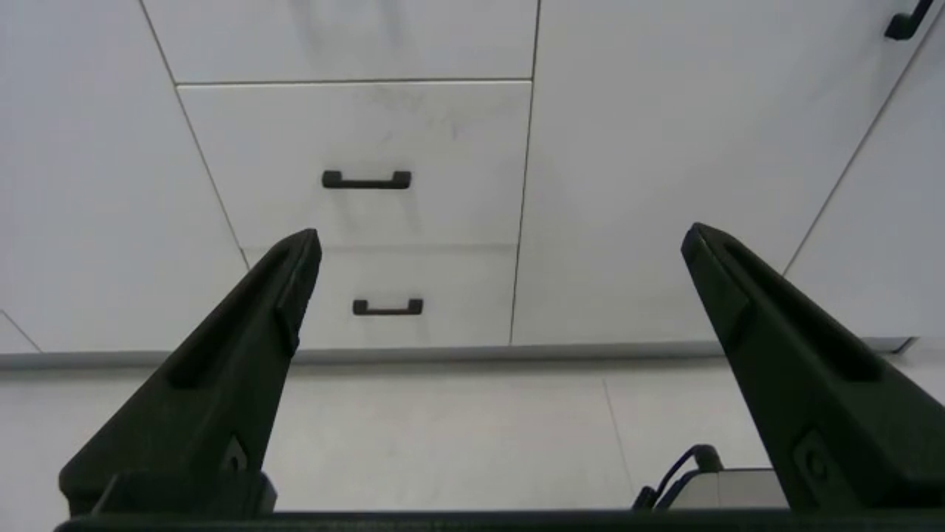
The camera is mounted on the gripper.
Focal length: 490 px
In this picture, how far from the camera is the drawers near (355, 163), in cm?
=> 56 cm
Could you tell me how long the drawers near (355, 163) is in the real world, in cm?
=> 36 cm
